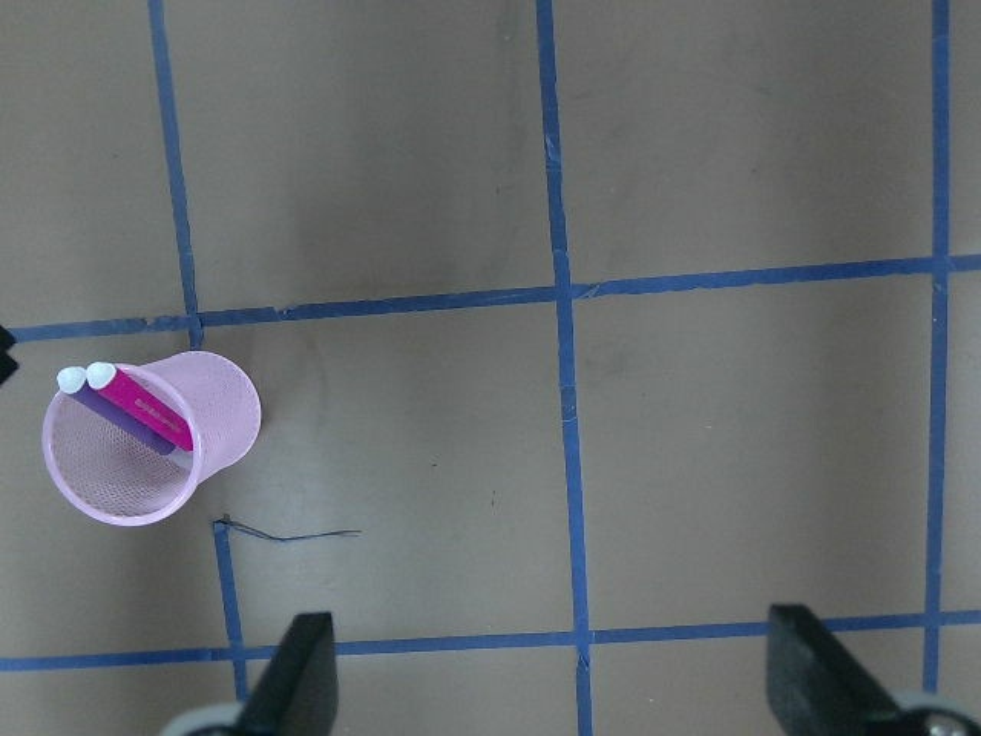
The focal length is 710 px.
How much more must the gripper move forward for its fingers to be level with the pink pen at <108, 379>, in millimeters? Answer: Approx. 208 mm.
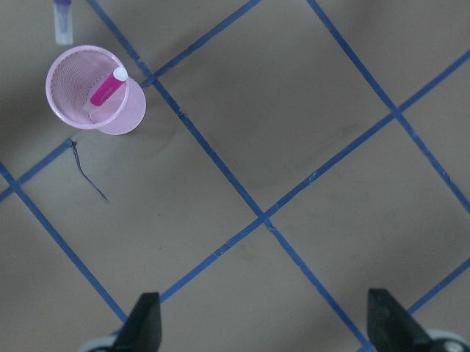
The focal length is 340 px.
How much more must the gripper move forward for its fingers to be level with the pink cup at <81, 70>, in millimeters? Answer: Approx. 268 mm.
